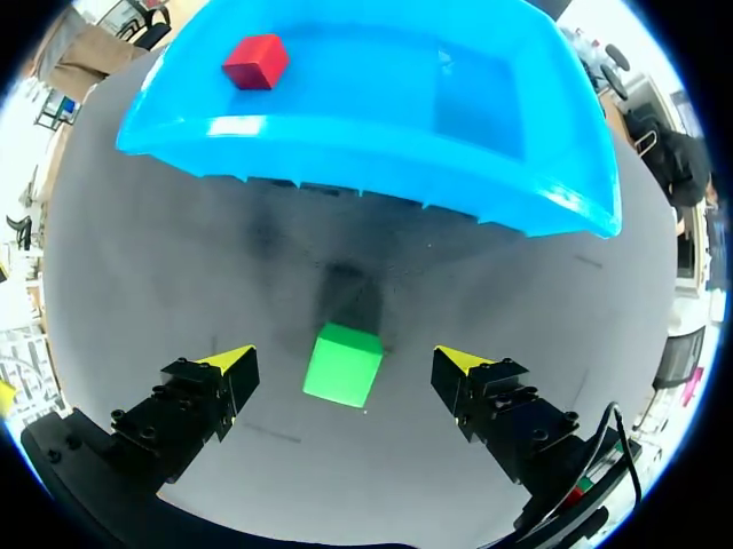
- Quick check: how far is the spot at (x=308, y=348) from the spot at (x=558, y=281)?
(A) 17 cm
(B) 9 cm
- (A)
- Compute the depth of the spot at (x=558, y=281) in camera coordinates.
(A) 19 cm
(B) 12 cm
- (B)
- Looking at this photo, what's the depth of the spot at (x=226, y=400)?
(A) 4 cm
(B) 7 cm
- (B)
